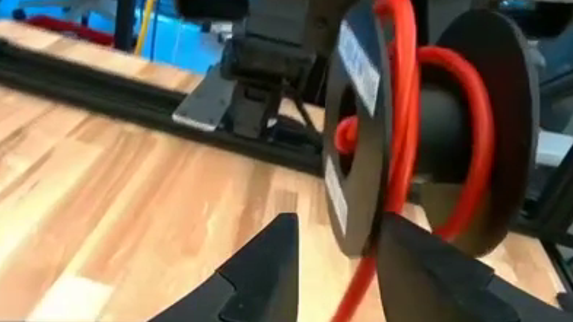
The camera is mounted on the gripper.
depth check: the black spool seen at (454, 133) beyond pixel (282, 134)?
Nope
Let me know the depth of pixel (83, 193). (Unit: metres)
About 0.421 m
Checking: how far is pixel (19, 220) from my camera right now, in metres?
About 0.375 m
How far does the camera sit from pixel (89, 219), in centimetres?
About 39.6 cm
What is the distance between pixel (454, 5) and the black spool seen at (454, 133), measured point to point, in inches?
About 2.8 in
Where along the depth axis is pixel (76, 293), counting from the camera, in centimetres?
About 33.2 cm
